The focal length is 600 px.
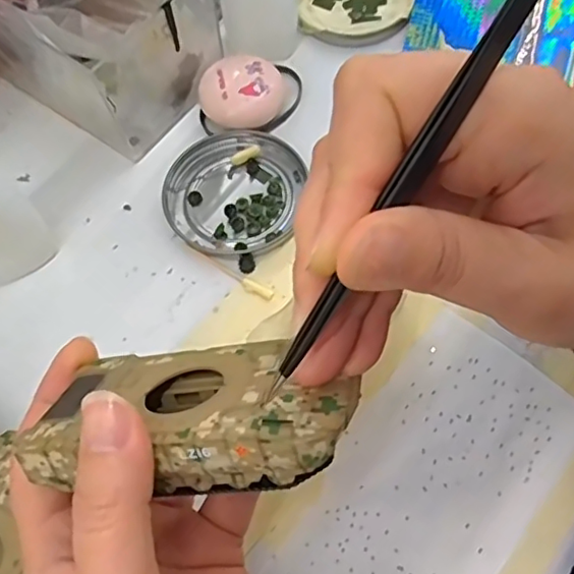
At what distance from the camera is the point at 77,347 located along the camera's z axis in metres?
0.21

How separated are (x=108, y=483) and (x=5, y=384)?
17.3cm

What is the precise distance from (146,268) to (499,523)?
215mm

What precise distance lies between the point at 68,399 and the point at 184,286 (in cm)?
13.4

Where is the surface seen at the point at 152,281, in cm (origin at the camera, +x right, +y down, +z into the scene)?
(-7.2, -0.3, 32.1)

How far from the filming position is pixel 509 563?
9.78 inches

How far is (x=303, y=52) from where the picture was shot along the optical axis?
382mm

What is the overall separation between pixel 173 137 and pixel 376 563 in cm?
25.6

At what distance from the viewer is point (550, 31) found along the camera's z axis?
356 mm

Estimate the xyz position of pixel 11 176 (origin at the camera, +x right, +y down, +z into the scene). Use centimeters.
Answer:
(-16.1, -6.4, 35.9)

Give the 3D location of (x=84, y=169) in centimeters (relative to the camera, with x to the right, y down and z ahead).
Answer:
(-11.9, -6.9, 36.0)

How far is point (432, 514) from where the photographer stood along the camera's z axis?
0.26 meters

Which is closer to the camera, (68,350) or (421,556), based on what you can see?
(68,350)

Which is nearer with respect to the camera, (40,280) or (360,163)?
(360,163)

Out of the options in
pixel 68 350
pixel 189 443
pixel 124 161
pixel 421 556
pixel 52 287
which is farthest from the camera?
pixel 124 161

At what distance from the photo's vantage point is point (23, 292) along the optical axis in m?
0.33

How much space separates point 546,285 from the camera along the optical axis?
0.14 metres

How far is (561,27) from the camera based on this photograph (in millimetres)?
357

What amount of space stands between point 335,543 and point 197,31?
0.28 m

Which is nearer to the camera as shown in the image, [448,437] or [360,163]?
[360,163]

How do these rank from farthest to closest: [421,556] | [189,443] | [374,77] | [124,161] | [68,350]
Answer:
[124,161], [421,556], [68,350], [189,443], [374,77]

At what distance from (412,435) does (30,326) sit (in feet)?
0.66

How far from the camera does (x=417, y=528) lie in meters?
0.26
